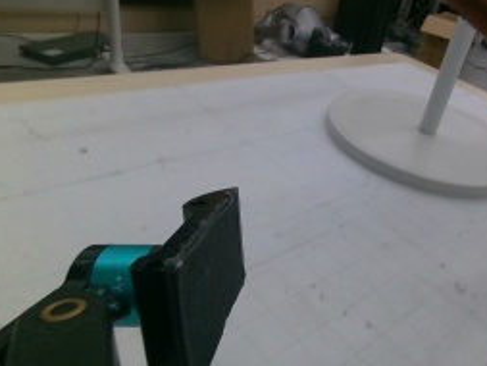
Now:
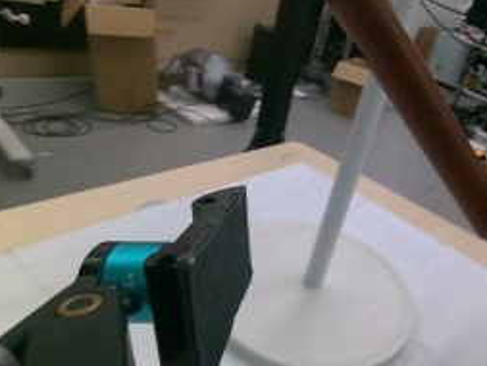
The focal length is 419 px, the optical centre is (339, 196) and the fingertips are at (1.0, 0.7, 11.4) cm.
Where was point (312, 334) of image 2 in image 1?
[431, 159]
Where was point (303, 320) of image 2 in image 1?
[421, 151]
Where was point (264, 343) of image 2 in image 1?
[387, 158]
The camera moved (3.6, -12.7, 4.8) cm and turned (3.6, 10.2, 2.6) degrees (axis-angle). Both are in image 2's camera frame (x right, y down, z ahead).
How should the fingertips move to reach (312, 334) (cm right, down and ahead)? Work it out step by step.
In image 1: (431, 159)
Lens distortion: small
With the camera's turn undone = (431, 159) rotated by (-3.6, -10.2, -2.6) degrees = (354, 184)
Parallax in y = 184 − 334 = -150 px
Pixels from centre = 184 − 196 = -12 px
Depth = (focal length × move down − pixels from centre × move ahead) ÷ parallax = (419 × (-12.7) − (-12) × 4.8) ÷ (-150) = (-5321.3 − (-57.6)) ÷ (-150) = -5263.7 ÷ (-150) = 35.1 cm
Right of the camera = (x − centre x) × depth ÷ focal length = (312 − 339) × 35.1 ÷ 419 = -2.3 cm
Down from the camera = (y − centre y) × depth ÷ focal length = (334 − 196) × 35.1 ÷ 419 = 11.6 cm
From the fingertips = (right, down, depth) − fingertips = (-2.3, 11.6, 35.1) − (1.0, 0.7, 11.4) = (-3.3, 10.9, 23.7) cm
Would the fingertips close on that exact spot? no
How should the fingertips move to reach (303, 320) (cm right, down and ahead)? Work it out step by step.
In image 1: (421, 151)
Lens distortion: small
With the camera's turn undone = (421, 151) rotated by (-3.6, -10.2, -2.6) degrees = (344, 176)
Parallax in y = 176 − 320 = -144 px
Pixels from centre = 176 − 196 = -20 px
Depth = (focal length × move down − pixels from centre × move ahead) ÷ parallax = (419 × (-12.7) − (-20) × 4.8) ÷ (-144) = (-5321.3 − (-96)) ÷ (-144) = -5225.3 ÷ (-144) = 36.3 cm
Right of the camera = (x − centre x) × depth ÷ focal length = (303 − 339) × 36.3 ÷ 419 = -3.1 cm
Down from the camera = (y − centre y) × depth ÷ focal length = (320 − 196) × 36.3 ÷ 419 = 10.7 cm
From the fingertips = (right, down, depth) − fingertips = (-3.1, 10.7, 36.3) − (1.0, 0.7, 11.4) = (-4.1, 10.0, 24.9) cm
Would the fingertips close on that exact spot? no
